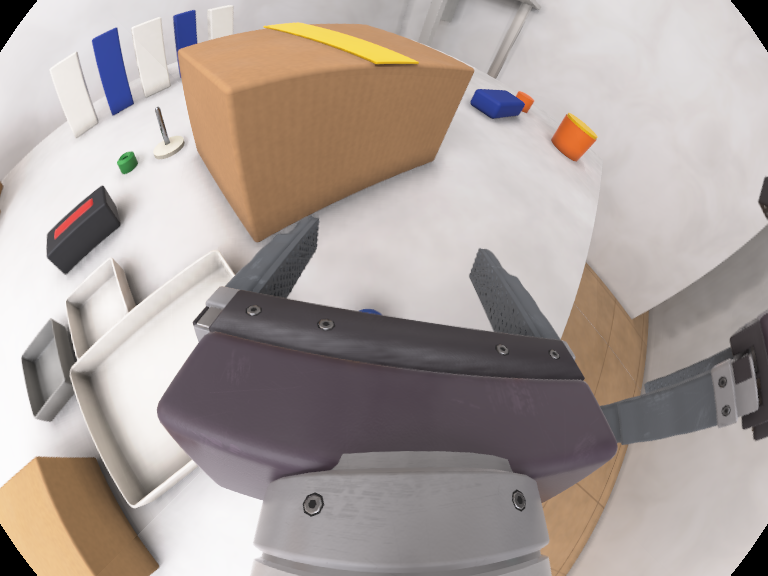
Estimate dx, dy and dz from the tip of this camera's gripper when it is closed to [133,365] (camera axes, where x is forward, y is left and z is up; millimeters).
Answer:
(-2, 259, -105)

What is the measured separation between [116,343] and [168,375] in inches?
2.90

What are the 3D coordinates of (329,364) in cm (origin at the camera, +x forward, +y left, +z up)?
(5.7, 1.2, -1.7)

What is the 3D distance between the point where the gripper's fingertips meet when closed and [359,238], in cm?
13.8

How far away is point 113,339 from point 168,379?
76mm

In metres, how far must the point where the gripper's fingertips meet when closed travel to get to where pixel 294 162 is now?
0.135

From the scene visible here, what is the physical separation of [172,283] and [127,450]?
0.177 metres

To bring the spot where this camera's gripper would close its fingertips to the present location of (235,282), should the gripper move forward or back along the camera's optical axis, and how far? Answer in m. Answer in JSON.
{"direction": "back", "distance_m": 0.089}

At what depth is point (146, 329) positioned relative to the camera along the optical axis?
0.659 ft

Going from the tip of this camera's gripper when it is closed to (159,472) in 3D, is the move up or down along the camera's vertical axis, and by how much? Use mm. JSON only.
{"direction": "down", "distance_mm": 196}

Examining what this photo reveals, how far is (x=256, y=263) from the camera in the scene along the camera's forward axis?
0.360 feet

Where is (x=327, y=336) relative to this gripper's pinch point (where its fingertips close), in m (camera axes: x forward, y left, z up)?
(-0.118, 0.024, -0.040)

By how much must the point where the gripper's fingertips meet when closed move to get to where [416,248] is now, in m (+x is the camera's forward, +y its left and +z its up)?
(0.141, -0.030, 0.020)

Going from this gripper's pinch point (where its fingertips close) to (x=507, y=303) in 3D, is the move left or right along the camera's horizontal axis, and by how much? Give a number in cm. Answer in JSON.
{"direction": "right", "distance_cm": 5.4}

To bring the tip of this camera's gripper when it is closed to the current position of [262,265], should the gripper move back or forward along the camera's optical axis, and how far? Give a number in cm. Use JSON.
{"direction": "back", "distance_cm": 7.5}

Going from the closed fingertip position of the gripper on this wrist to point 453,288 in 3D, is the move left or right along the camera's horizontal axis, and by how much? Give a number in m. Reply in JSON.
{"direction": "right", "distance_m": 0.072}

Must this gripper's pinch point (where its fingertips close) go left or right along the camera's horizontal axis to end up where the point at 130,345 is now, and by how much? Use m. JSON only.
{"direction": "left", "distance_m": 0.270}

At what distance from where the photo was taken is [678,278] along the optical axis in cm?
107.1

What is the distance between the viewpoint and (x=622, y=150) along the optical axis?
40.06 inches

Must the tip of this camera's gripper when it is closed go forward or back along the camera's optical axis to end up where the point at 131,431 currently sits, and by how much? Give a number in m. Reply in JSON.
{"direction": "back", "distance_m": 0.032}
